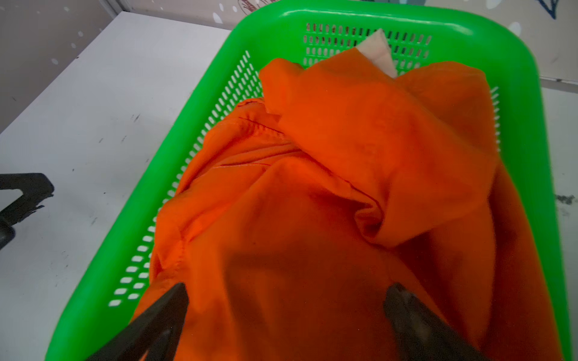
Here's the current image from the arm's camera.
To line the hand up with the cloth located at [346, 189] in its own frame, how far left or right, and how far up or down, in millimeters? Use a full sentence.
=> Aligning the claw with the cloth located at [346, 189] in the gripper frame takes 39 millimeters to the right and 22 millimeters up.
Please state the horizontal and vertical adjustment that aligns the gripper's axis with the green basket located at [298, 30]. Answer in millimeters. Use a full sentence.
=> In the end effector's frame, pointing the fingers straight at the green basket located at [298, 30] calls for a shift of 15 millimeters to the right and 124 millimeters up.
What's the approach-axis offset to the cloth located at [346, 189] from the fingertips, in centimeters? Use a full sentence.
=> Measured along the approach axis, the fingertips are short of the cloth located at [346, 189] by 5.2 centimeters.
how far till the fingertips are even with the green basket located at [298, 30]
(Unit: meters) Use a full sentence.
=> Along the gripper's pointing direction, the green basket located at [298, 30] lies ahead of the fingertips by 0.217 meters.
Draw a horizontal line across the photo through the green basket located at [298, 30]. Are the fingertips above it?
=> No.
